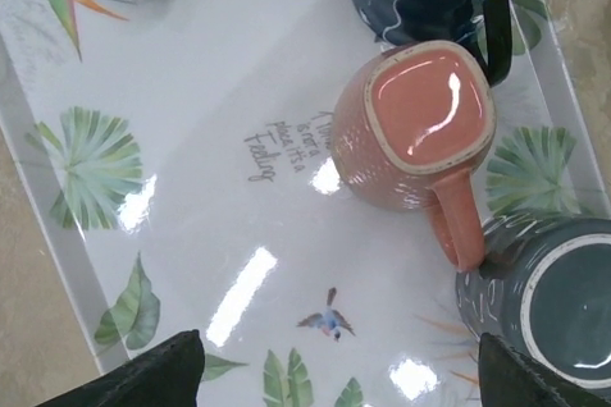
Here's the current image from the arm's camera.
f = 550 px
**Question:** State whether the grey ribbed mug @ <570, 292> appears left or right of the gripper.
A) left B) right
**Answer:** B

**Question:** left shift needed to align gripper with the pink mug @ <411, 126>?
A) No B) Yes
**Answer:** A

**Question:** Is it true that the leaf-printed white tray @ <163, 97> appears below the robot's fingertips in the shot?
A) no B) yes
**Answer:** A

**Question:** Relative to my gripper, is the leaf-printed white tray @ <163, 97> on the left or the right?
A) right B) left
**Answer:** B

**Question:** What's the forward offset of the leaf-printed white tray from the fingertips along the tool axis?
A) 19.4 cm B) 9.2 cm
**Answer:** A

